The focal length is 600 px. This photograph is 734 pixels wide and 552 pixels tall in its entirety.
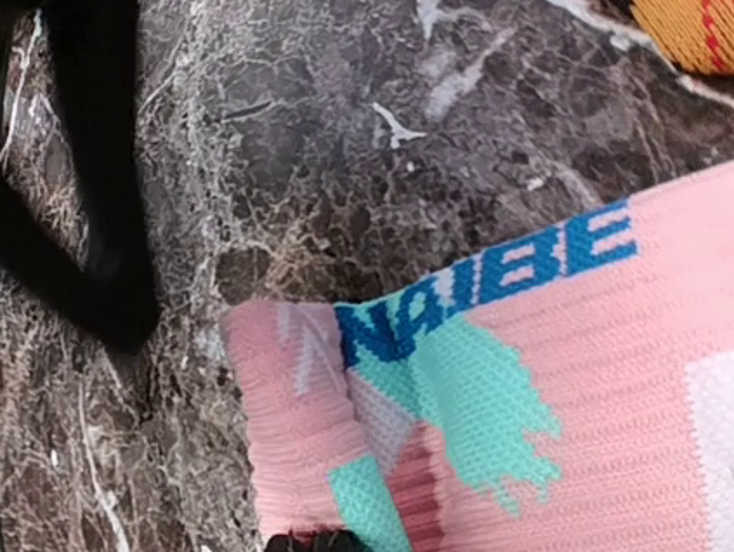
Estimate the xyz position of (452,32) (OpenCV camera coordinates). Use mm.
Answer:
(21, -57, 131)

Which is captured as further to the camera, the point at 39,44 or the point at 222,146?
the point at 39,44

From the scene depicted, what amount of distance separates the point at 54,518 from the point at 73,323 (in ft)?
0.339

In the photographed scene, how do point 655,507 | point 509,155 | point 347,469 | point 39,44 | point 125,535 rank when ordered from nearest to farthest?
1. point 655,507
2. point 347,469
3. point 509,155
4. point 125,535
5. point 39,44

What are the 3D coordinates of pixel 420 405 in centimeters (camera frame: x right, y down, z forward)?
(0.9, 2.1, 9.7)

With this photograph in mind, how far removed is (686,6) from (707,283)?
0.051m

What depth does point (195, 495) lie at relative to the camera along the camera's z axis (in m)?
0.129

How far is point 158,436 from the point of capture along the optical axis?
14.0 cm

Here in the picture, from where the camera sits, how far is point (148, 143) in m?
0.181

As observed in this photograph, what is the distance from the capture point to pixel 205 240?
152 mm

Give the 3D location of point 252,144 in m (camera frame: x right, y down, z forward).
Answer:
(-0.030, -0.035, 0.154)

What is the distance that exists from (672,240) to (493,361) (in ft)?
0.106

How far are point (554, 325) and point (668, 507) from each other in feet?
0.102

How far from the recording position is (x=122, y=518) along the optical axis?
0.138 meters

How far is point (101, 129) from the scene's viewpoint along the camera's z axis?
0.090 metres

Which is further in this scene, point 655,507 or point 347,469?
point 347,469

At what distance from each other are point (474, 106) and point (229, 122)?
74 millimetres

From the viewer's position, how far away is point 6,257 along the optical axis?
7.3 cm

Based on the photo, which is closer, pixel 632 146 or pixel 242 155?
pixel 632 146

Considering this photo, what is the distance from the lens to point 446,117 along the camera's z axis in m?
0.125

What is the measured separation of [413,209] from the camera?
0.402 ft

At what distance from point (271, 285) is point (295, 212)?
0.059 ft

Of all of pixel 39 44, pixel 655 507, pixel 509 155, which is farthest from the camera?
pixel 39 44
